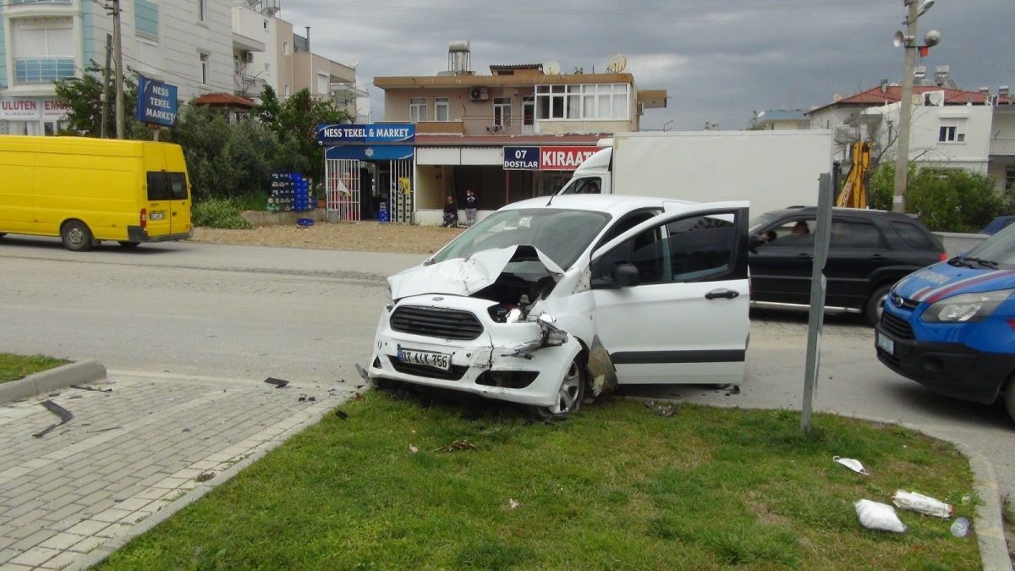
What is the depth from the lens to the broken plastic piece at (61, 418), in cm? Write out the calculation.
Edge pixels: (32, 436), (72, 413)
Actual size across the line of sight ≈ 35.1 cm
Apparent size = √((72 − 32)² + (436 − 413)²) = 46 px
Focal length ≈ 770 px
Depth = focal length × actual size ÷ apparent size = 770 × 35.1 ÷ 46 = 587.5 cm
